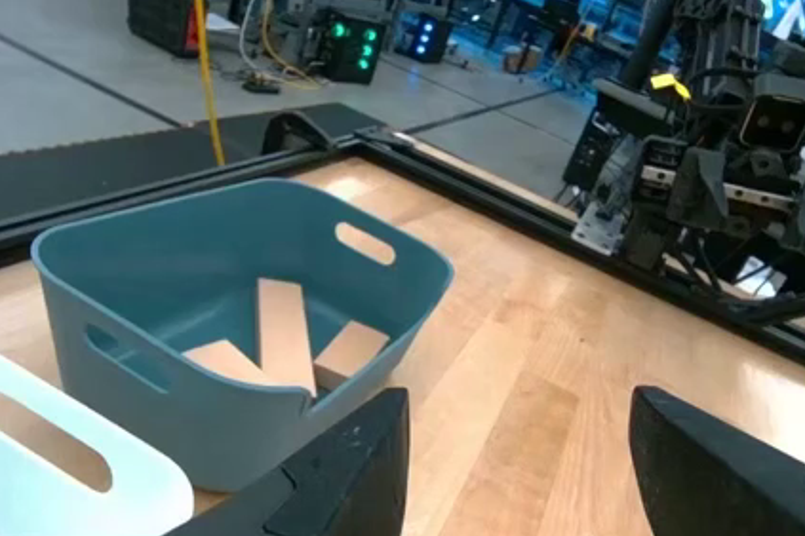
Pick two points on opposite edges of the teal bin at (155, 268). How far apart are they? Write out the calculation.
Real size ~ 21.1 cm
Edge pixels: (61, 377), (446, 288)
Size in the image = sqrt((446 - 61)**2 + (377 - 288)**2) = 395 px
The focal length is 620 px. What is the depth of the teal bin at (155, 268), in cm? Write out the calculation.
Distance = focal length * real size / size in the image = 620 * 21.1 / 395 = 33.1 cm
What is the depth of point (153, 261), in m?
0.340
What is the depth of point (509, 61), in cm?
519.9
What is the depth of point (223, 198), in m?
0.375
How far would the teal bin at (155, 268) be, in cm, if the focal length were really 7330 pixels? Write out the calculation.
Distance = focal length * real size / size in the image = 7330 * 21.1 / 395 = 391.6 cm
